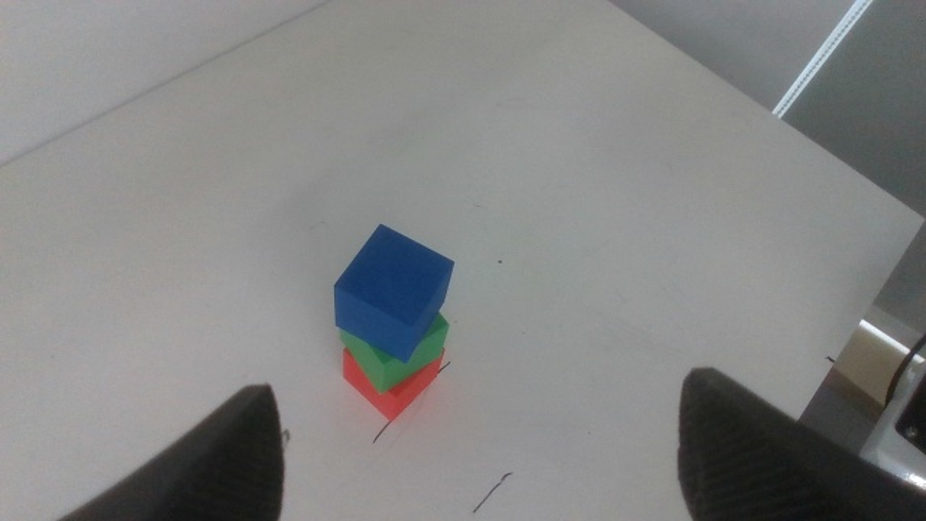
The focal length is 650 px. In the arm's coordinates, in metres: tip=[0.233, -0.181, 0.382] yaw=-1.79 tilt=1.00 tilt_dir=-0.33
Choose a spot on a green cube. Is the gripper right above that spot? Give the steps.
Green cube: at (384, 368)
Going straight down, the gripper lands: below the image
Error right in the image ≈ -0.014 m
Error up in the image ≈ 0.142 m
Image right, in the arm's axes = (cos(yaw), sin(yaw)) = (cos(-1.79), sin(-1.79)) = (-0.217, -0.976)
Image up, in the arm's axes = (-sin(yaw), cos(yaw)) = (0.976, -0.217)
Move = error right * image right + error up * image up = -0.014 * (-0.217, -0.976) + 0.142 * (0.976, -0.217) = (0.142, -0.017) m
Goal = tip + move = (0.233, -0.181) + (0.142, -0.017) = (0.375, -0.198) m
Distance to move = sqrt(0.142^2 + (-0.017)^2) = 0.143 m
Lined up (within 0.02 m)? 0.143 >= 0.02, so no
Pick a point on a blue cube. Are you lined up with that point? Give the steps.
Blue cube: at (391, 287)
Going straight down, the gripper lands: below the image
Error right in the image ≈ -0.015 m
Error up in the image ≈ 0.162 m
Image right, in the arm's axes = (cos(yaw), sin(yaw)) = (cos(-1.79), sin(-1.79)) = (-0.217, -0.976)
Image up, in the arm's axes = (-sin(yaw), cos(yaw)) = (0.976, -0.217)
Move = error right * image right + error up * image up = -0.015 * (-0.217, -0.976) + 0.162 * (0.976, -0.217) = (0.161, -0.021) m
Goal = tip + move = (0.233, -0.181) + (0.161, -0.021) = (0.394, -0.202) m
Distance to move = sqrt(0.161^2 + (-0.021)^2) = 0.162 m
Lined up (within 0.02 m)? 0.162 >= 0.02, so no
